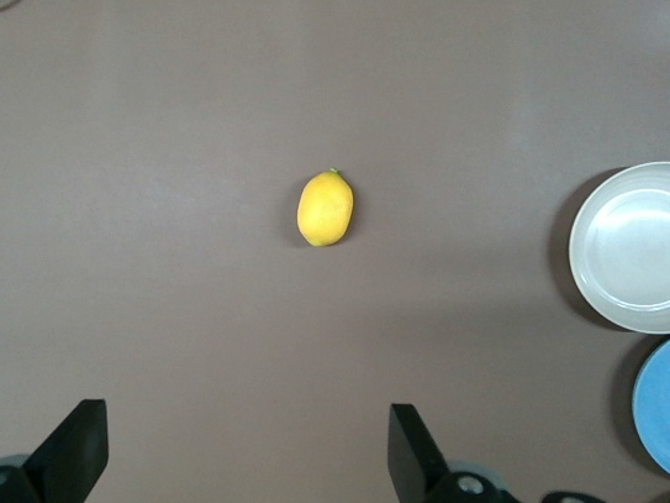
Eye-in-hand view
**How far from the camera would you say the lemon is, in cm?**
54.1 centimeters.

**Is the lemon located on the left relative to the gripper in this image? Write 1 for yes and 0 for no.**
0

**Tell me whether the hand should shift up or down, as the wrist camera sees it, to point at the lemon.**
Up.

